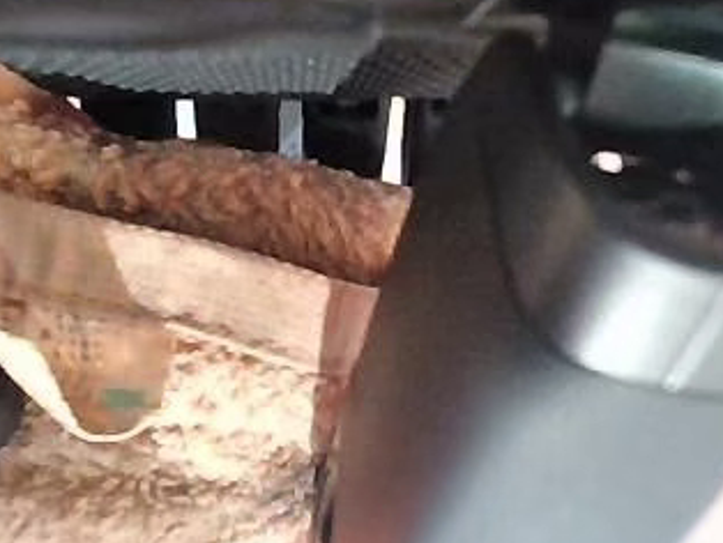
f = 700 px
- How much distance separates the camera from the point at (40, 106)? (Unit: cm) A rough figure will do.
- 9 cm
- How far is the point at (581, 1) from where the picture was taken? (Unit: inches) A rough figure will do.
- 2 in
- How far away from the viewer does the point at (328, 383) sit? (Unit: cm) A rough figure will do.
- 9 cm
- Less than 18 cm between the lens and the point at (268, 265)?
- yes
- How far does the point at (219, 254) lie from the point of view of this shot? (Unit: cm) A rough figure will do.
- 9 cm
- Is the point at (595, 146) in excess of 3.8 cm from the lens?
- yes
